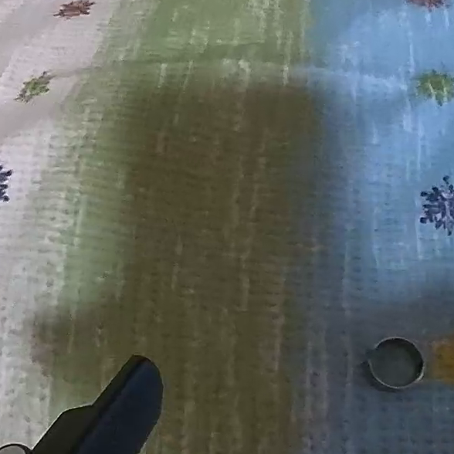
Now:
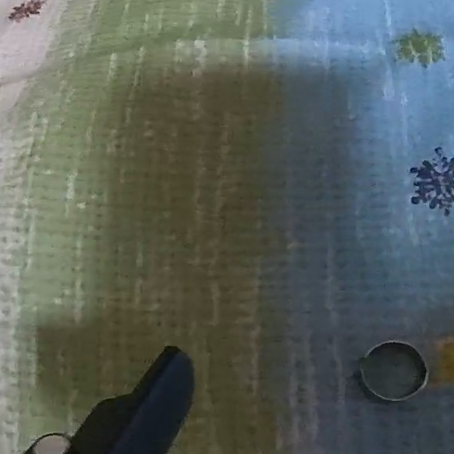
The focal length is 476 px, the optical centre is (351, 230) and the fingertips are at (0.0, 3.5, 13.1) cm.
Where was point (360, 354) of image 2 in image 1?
[368, 347]
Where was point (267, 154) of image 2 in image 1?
[299, 167]
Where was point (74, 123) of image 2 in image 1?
[126, 122]
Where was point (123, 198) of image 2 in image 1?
[167, 194]
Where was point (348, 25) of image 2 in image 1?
[375, 60]
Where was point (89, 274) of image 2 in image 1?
[132, 258]
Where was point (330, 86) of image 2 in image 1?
[357, 113]
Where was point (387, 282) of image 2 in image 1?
[393, 288]
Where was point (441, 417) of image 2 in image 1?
[432, 407]
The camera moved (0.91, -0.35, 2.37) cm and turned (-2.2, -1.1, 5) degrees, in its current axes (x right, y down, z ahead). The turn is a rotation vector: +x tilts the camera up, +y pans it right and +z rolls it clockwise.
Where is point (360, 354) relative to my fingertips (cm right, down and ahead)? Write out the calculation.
Match in image 1: (368, 347)
Lens distortion: small
Without the rotation = (368, 347) rotated by (2.2, 1.1, -5) degrees = (386, 326)
Shift in y = 326 - 354 = -28 px
Pixels from centre = 326 - 230 = 96 px
Depth = (focal length * move down - pixels from centre * move ahead) / shift = (476 * (-0.35) - 96 * 2.37) / (-28) = (-166.6 - 227.52) / (-28) = -394.12 / (-28) = 14.1 cm
Right of the camera = (x - centre x) * depth / focal length = (360 - 351) * 14.1 / 476 = 0.3 cm
Down from the camera = (y - centre y) * depth / focal length = (354 - 230) * 14.1 / 476 = 3.7 cm
From the fingertips = (right, down, depth) - fingertips = (0.3, 3.7, 14.1) - (0.0, 3.5, 13.1) = (0.3, 0.2, 1.0) cm
Between the fingers? maybe
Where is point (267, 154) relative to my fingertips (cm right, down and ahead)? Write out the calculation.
Match in image 1: (299, 167)
Lens distortion: small
Without the rotation = (299, 167) rotated by (2.2, 1.1, -5) degrees = (302, 153)
Shift in x = 302 - 267 = 35 px
Pixels from centre = 302 - 351 = -49 px
Depth = (focal length * move right - pixels from centre * move ahead) / shift = (476 * 0.91 - (-49) * 2.37) / 35 = (433.16 - (-116.13)) / 35 = 549.29 / 35 = 15.7 cm
Right of the camera = (x - centre x) * depth / focal length = (267 - 351) * 15.7 / 476 = -2.8 cm
Down from the camera = (y - centre y) * depth / focal length = (154 - 230) * 15.7 / 476 = -2.5 cm
From the fingertips = (right, down, depth) - fingertips = (-2.8, -2.5, 15.7) - (0.0, 3.5, 13.1) = (-2.8, -6.0, 2.6) cm
Between the fingers? no
